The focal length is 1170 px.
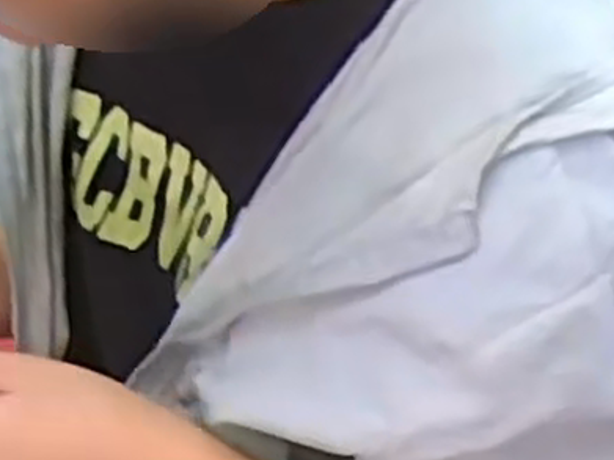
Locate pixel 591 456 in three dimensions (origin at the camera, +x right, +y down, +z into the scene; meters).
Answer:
(0.109, 0.087, 0.457)

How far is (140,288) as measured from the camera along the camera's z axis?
1.980ft

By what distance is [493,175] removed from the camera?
0.416 metres

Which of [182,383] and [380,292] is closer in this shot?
[380,292]

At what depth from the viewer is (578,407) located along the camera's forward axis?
42.9 cm

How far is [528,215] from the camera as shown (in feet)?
1.358

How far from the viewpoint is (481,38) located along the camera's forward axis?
42.6cm

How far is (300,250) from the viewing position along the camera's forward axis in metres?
0.452

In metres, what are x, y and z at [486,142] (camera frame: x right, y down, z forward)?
(0.063, -0.031, 0.420)

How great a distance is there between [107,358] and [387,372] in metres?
0.218

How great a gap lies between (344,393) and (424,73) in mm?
125

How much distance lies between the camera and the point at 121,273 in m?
0.605

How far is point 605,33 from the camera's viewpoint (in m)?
0.452

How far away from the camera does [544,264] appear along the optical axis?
41.2 centimetres

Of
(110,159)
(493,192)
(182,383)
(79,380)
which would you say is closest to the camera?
(493,192)

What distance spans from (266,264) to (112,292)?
16.8 centimetres

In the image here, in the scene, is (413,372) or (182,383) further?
(182,383)

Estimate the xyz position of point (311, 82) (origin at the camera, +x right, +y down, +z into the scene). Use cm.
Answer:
(0.2, -6.2, 50.0)

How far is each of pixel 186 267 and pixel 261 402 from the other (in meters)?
0.107

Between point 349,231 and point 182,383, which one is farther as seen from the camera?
point 182,383

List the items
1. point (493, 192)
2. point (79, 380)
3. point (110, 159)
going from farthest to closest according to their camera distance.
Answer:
point (110, 159), point (79, 380), point (493, 192)

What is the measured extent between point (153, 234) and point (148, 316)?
44mm

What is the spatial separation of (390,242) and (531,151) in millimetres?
60
